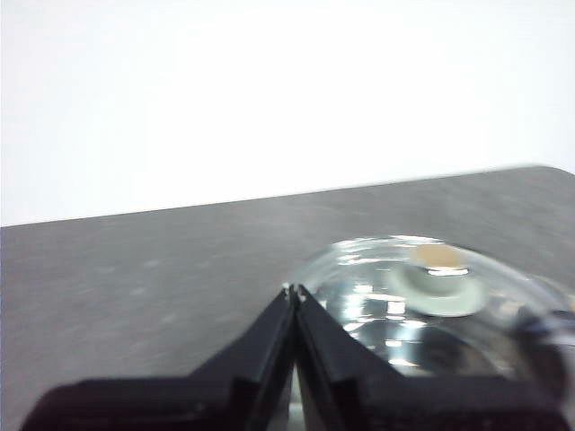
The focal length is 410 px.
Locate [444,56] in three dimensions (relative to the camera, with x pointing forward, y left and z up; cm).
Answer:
(80.4, -29.4, 31.4)

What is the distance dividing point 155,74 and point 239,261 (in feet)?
1.161

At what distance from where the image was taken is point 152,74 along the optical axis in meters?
0.696

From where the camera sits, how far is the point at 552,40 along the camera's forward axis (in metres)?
0.840

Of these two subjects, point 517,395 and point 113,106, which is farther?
point 113,106

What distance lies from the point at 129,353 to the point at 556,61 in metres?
0.966

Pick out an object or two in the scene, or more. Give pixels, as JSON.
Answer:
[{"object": "glass lid", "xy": [376, 304]}]

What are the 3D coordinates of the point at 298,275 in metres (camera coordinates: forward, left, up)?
(0.376, -0.004, -0.055)

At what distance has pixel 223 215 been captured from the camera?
76.6cm

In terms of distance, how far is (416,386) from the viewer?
0.182 ft

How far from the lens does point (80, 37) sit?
637mm

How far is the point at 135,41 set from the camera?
66.3cm

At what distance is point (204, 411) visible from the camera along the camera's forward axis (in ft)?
0.171

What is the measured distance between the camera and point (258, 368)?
8.1 centimetres

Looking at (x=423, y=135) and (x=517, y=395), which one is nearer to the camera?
(x=517, y=395)

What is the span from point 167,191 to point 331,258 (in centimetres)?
49.1

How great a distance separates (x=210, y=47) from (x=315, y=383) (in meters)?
0.710

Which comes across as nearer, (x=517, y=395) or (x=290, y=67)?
(x=517, y=395)
